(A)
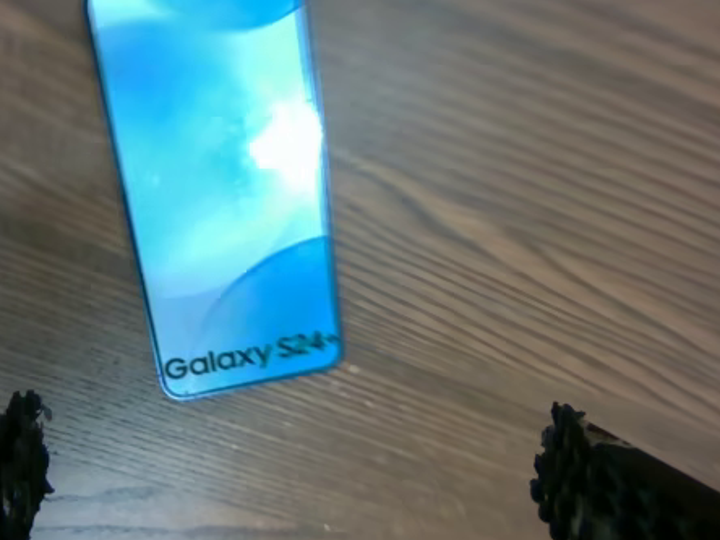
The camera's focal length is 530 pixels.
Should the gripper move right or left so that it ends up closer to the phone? left
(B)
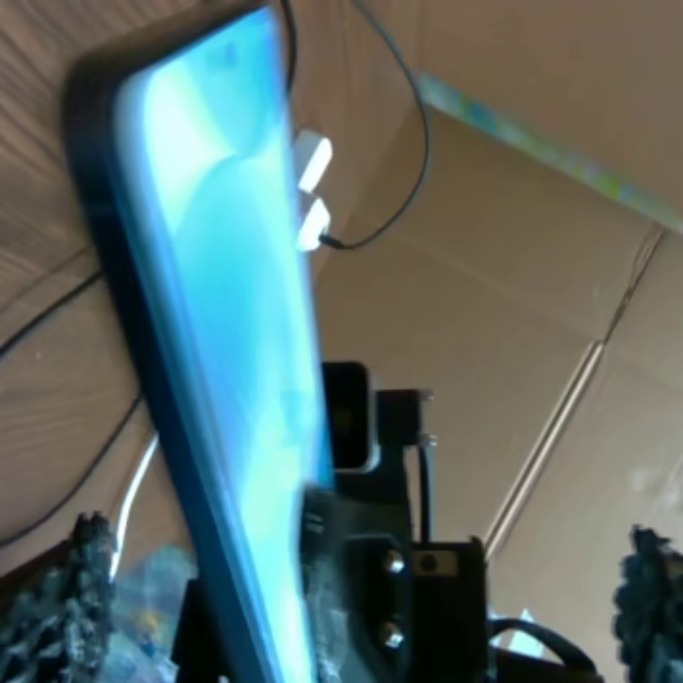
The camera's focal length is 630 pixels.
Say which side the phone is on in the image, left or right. left
